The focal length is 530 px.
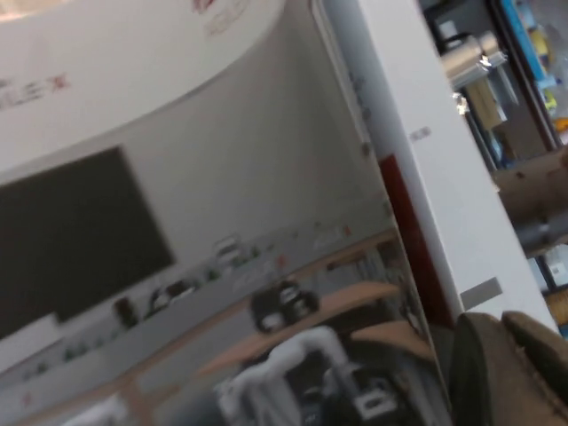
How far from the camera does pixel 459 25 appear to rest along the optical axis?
2.343m

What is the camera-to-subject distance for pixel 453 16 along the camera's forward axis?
2.333 metres

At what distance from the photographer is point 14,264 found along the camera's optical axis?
205 millimetres

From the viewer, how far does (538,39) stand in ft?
7.720

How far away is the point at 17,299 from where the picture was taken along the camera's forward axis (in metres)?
0.201

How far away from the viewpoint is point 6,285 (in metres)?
0.201

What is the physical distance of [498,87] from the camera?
2384 mm

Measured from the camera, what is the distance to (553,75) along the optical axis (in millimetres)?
2401

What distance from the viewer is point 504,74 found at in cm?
235.3

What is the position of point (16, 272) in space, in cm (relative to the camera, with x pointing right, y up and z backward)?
(-10.3, -2.2, -20.5)

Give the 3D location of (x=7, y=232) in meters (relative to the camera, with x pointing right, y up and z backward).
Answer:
(-0.108, -0.007, -0.209)
